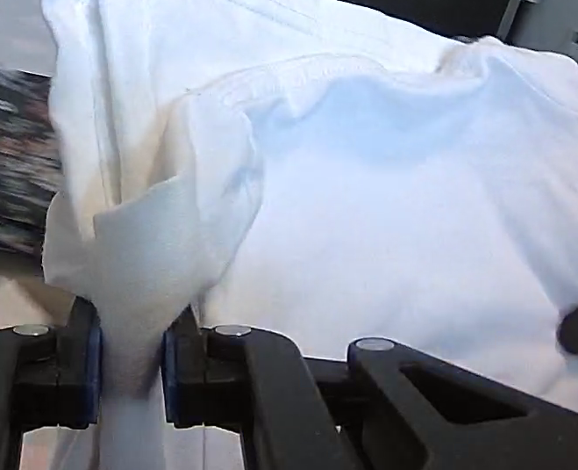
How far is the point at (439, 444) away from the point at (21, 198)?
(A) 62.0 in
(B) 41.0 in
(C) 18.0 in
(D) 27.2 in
C

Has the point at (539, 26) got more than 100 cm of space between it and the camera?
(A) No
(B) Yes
B

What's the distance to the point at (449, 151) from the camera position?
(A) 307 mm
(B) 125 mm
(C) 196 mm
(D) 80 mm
C

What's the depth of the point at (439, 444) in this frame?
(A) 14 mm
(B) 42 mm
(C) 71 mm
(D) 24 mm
C

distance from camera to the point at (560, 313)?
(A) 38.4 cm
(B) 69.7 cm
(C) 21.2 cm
C

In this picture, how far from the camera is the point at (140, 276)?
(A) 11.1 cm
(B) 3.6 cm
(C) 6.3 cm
A

